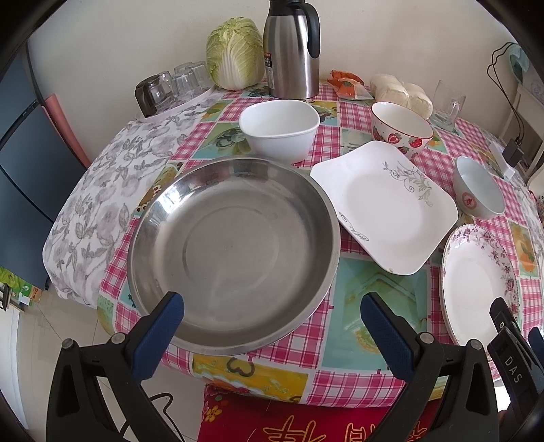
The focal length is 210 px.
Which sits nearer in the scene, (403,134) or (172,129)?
(403,134)

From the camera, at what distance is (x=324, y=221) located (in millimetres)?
202

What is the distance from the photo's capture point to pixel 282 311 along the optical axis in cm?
18.2

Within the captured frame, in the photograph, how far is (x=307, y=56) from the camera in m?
0.314

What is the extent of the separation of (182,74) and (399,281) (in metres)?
0.619

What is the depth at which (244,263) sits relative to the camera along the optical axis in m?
0.216

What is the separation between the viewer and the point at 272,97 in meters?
0.419

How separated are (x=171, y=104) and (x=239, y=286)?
1.750 feet

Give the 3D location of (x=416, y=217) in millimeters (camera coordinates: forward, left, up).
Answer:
(217, -183, 21)

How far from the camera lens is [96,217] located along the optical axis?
0.283m

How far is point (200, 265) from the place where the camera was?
21.9cm

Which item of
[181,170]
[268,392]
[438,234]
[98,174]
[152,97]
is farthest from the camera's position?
[152,97]

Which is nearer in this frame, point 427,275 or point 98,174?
point 427,275

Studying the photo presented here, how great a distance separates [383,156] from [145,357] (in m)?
0.327

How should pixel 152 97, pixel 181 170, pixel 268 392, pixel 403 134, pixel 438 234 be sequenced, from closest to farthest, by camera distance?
pixel 268 392 → pixel 438 234 → pixel 403 134 → pixel 181 170 → pixel 152 97

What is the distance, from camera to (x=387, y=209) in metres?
0.227

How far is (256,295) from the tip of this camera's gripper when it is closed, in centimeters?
7.2

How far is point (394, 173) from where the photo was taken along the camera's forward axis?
0.251 meters

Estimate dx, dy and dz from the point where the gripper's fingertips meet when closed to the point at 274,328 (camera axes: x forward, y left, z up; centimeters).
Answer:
(2.5, -0.3, -4.2)

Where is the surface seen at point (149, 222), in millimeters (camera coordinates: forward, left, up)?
(226, 151, 14)

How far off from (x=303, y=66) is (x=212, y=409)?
0.620 meters

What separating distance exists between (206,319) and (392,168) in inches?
11.93

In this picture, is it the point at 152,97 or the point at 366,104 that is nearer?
the point at 366,104

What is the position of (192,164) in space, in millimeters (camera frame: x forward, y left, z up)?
(309, 128, 113)

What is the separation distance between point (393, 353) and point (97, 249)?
1.239ft

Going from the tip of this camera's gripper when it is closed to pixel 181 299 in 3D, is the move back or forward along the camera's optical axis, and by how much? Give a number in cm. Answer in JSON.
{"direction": "back", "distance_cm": 2.9}

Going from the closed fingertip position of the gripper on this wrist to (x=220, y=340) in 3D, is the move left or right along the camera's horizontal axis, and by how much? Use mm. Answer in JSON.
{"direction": "left", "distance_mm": 43}
